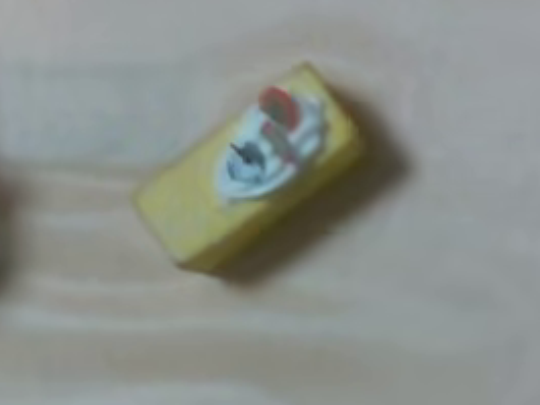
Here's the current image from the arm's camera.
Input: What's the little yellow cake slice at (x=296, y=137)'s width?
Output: About 1.3 inches, judging by the image.
